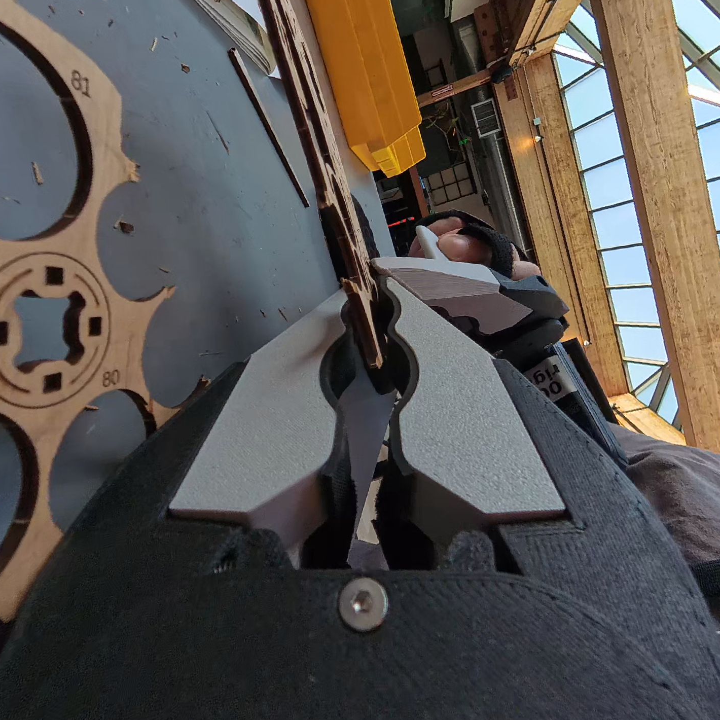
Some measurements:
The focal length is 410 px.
**Question:** Say which is more distant from the camera: the punched-out plywood sheet at (21, 308) or the yellow bin at (358, 44).
**Answer:** the yellow bin

**Question:** Does the thin laser-cut wooden sheet at (310, 129) or the grey table at (215, 160) sit farther from the camera?
**Answer:** the grey table

**Question:** Farther one, the point at (451, 232) or the point at (245, 220)?
**Answer:** the point at (451, 232)

**Question:** Distance of the point at (39, 710) from the lens?
**Answer:** 0.048 m

**Question:** Work out how far the point at (406, 435) is from the camera's viewpoint.
**Answer:** 0.079 m

**Question:** Please tell me whether the point at (409, 266) or the point at (688, 129) is farther from the camera.
**Answer:** the point at (688, 129)

